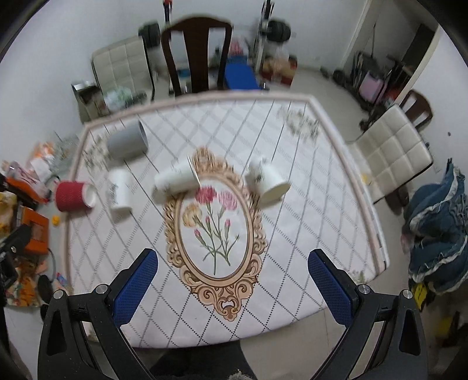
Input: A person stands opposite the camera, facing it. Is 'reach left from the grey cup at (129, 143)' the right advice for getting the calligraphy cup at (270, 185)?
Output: yes
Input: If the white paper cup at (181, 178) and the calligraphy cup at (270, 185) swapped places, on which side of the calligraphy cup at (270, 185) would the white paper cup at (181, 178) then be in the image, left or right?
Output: right
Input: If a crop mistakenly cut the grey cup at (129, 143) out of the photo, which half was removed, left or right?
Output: left
